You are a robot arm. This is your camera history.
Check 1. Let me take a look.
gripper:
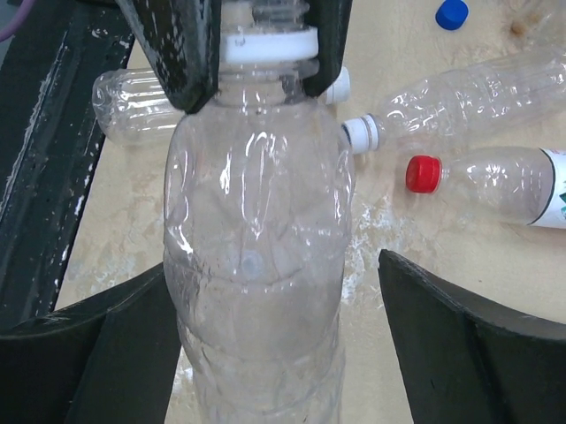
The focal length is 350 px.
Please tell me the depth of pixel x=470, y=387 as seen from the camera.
approximately 7.6 centimetres
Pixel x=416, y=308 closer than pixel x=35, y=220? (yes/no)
yes
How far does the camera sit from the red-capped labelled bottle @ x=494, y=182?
approximately 27.9 centimetres
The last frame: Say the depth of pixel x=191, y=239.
approximately 8.6 centimetres
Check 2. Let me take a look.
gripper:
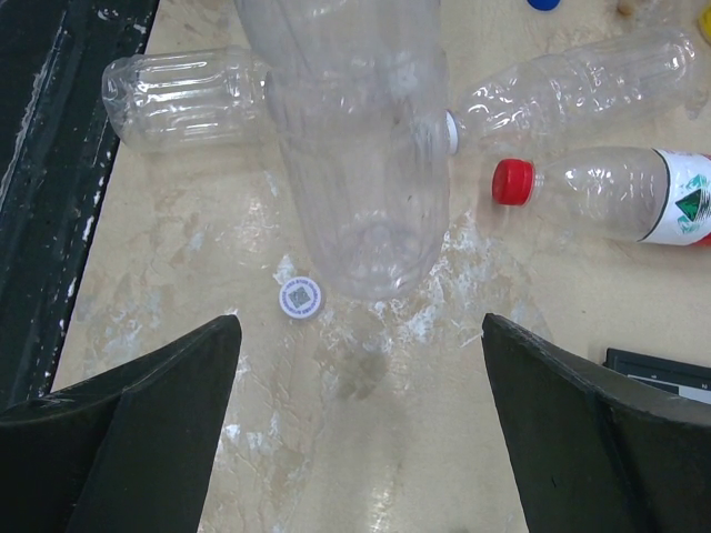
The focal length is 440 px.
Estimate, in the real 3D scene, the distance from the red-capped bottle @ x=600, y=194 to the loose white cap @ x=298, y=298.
approximately 21.4 centimetres
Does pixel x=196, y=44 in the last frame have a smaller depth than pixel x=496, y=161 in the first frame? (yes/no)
no
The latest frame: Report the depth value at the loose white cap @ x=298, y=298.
approximately 29.6 centimetres
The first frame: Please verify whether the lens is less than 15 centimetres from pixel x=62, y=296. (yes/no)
no
